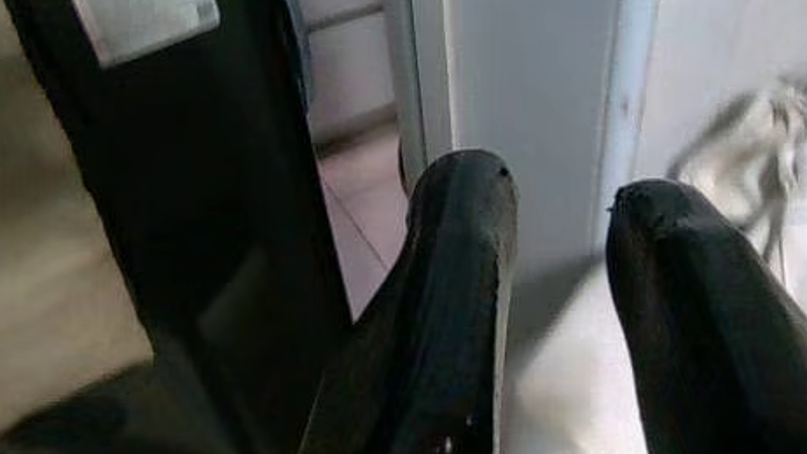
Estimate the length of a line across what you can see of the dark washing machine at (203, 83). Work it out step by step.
Actual span ~ 13.7 cm
Edge pixels: (60, 118), (305, 59)
Span in pixels = sqrt((305 - 60)**2 + (118 - 59)**2) = 252 px
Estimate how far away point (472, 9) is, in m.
0.336
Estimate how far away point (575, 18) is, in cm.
27.2
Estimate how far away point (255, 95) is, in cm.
40.5
